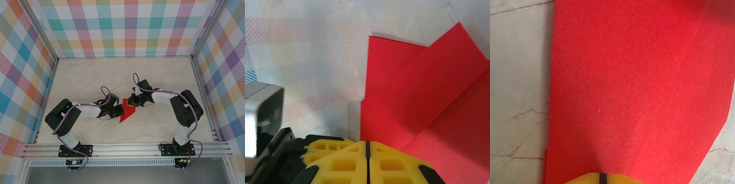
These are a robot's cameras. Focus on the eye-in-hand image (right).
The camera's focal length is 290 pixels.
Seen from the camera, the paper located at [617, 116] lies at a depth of 0.091 meters.
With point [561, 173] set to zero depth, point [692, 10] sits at 0.020 meters.
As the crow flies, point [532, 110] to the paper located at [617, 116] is 0.028 meters.
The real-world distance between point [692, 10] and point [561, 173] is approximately 0.070 meters.
